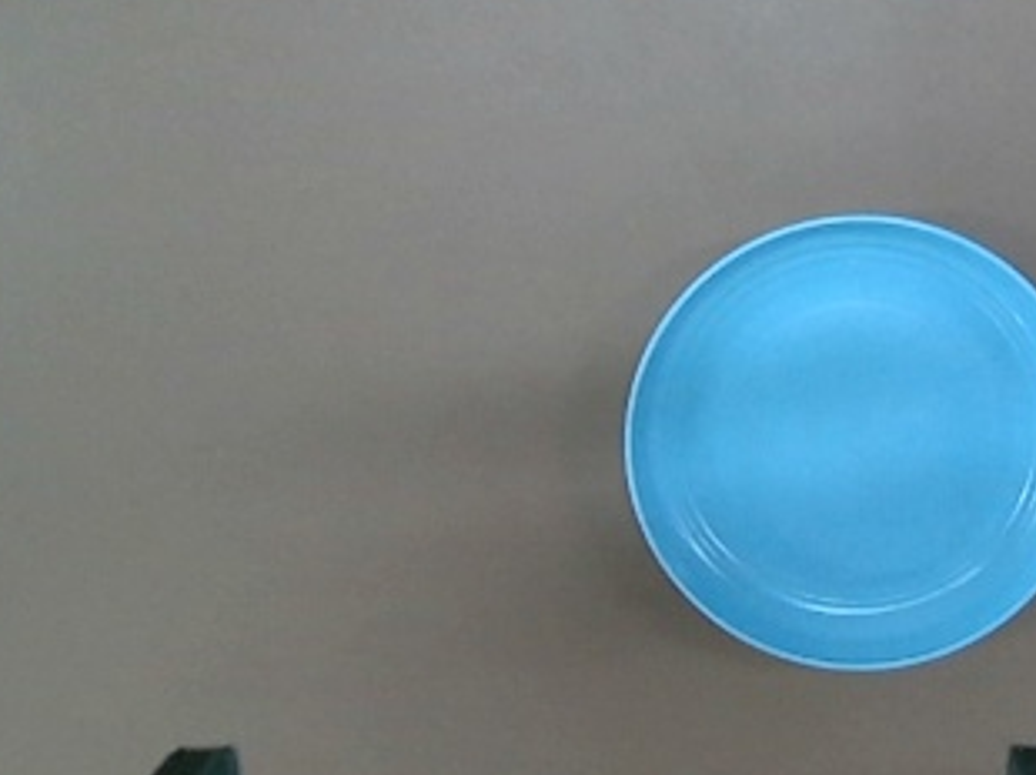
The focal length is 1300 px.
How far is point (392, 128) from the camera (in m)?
0.561
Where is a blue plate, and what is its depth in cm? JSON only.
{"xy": [857, 422], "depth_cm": 56.4}
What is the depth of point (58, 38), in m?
0.562
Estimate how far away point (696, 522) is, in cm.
56.4
